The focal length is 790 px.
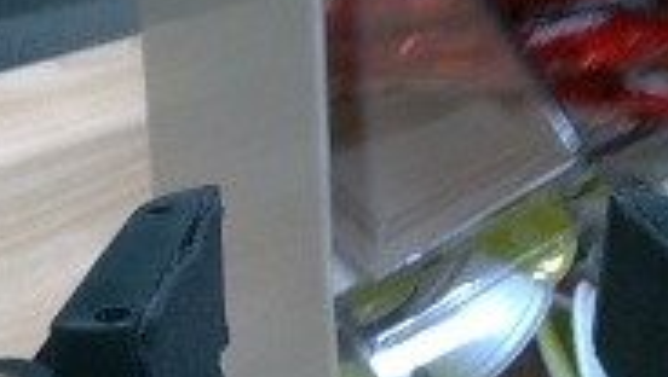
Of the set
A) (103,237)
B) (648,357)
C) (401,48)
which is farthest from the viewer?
(103,237)

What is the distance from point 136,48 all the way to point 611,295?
0.415m

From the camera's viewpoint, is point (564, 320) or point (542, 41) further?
point (564, 320)

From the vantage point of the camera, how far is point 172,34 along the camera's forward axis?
20.8cm

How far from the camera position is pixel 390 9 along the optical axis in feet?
0.493

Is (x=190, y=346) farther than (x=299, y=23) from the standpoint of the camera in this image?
No

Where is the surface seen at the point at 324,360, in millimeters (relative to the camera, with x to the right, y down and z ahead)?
(-2, 46, 208)

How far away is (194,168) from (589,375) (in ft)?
0.461

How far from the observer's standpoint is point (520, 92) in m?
0.129

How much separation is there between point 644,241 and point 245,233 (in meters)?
0.144

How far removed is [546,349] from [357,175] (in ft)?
0.310

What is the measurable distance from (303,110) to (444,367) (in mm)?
107

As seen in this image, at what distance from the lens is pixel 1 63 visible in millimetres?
1493

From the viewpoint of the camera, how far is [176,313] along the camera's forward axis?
0.074 metres

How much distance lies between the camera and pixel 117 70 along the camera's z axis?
45.1cm

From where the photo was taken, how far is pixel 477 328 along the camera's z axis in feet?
0.784

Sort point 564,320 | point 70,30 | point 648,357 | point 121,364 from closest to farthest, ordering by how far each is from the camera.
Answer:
1. point 121,364
2. point 648,357
3. point 564,320
4. point 70,30

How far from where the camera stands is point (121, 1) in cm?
169.7

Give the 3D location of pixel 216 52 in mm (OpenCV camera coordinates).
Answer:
(-29, -33, 193)

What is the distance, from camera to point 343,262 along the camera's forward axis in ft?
0.636

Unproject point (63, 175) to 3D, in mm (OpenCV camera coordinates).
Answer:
(-132, -6, 387)

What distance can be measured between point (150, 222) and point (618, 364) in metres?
0.057
